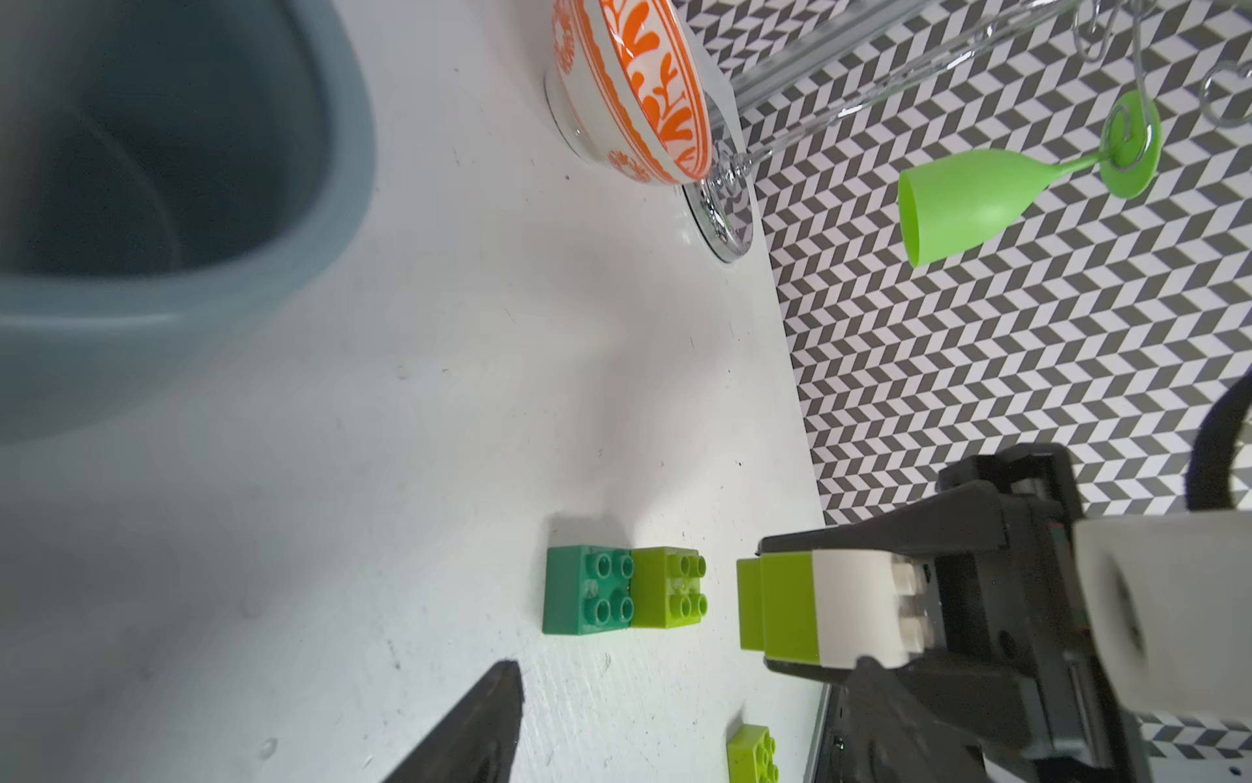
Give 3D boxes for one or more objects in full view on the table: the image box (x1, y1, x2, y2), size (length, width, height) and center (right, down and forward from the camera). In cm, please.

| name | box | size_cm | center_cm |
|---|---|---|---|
| lime green toy block | [543, 545, 635, 635] | [3.1, 3.0, 2.3] | [-1.7, 7.7, 18.1] |

